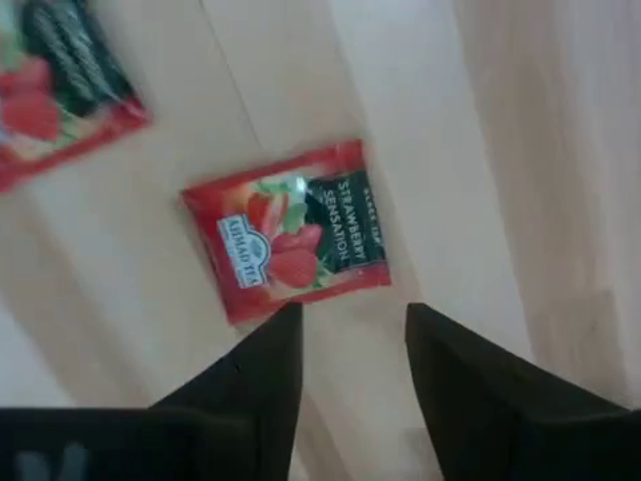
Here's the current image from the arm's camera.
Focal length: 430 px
Which way is the red strawberry sachet at pixel (287,214) from the fingertips, left or right, and how far?
Options: 2.2 centimetres left | 2.2 centimetres right
2.2 centimetres left
How far forward along the tool axis does the red strawberry sachet at pixel (287,214) sit relative to the gripper's fingertips?
Options: 40.6 centimetres | 13.4 centimetres | 23.3 centimetres | 7.7 centimetres
7.7 centimetres
Vertically, in the tool's frame, how far is it from the tool tip's line to the red strawberry sachet at pixel (287,214)?
0.4 centimetres up
